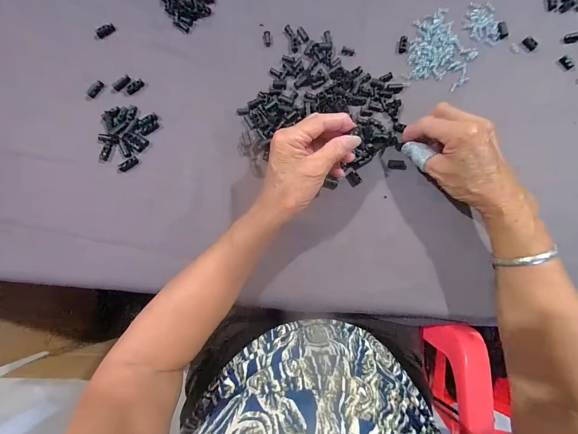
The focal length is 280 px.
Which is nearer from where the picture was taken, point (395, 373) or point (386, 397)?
point (386, 397)

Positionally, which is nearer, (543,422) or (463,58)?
(543,422)

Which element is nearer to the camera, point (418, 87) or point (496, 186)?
point (496, 186)

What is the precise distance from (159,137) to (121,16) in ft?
0.60

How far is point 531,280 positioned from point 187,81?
0.45 metres

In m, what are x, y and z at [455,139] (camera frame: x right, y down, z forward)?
(0.170, -0.079, 0.287)

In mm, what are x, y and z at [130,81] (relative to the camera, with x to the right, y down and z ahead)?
(-207, -178, 364)

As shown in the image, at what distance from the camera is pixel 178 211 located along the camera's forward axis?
35.6cm

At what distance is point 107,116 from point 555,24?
59.9 cm

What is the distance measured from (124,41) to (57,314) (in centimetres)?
66.0

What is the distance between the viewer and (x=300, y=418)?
228 mm

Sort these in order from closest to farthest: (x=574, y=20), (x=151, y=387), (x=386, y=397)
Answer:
(x=151, y=387), (x=386, y=397), (x=574, y=20)

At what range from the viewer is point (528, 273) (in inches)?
10.66

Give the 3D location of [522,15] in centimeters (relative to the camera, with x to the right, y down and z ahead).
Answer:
(31.2, -26.8, 38.0)

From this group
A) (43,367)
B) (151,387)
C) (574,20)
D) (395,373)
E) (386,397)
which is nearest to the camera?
(151,387)

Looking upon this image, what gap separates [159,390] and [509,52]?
0.58 m

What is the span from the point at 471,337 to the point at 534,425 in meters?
0.12

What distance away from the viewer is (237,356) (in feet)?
1.16

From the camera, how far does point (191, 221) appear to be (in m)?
0.36

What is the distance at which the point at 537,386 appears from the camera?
26.8 cm

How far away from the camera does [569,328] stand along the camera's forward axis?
255 millimetres

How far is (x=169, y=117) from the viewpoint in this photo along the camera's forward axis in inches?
14.30

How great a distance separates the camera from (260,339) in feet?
1.17
